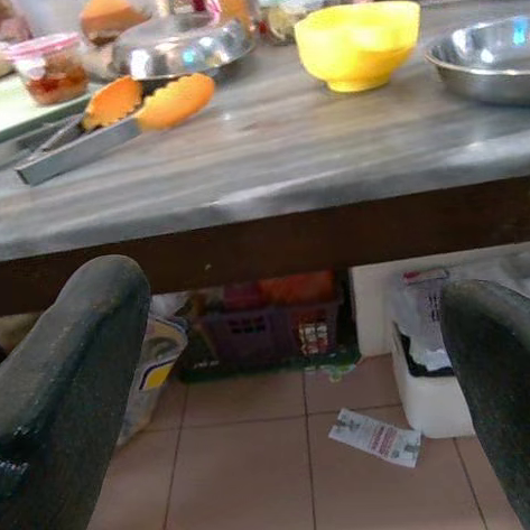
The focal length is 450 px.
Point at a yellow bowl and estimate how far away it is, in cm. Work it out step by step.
Position in the image: (356, 43)
Opposite edges: (298, 54), (417, 42)
Size in the image = sqrt((417 - 298)^2 + (54 - 42)^2) = 120 px
Actual size ≈ 9.5 cm
Distance = focal length * actual size / size in the image = 450 * 9.5 / 120 = 35.6 cm
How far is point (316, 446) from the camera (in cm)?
89.2
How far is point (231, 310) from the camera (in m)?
0.968
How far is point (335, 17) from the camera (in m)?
0.423
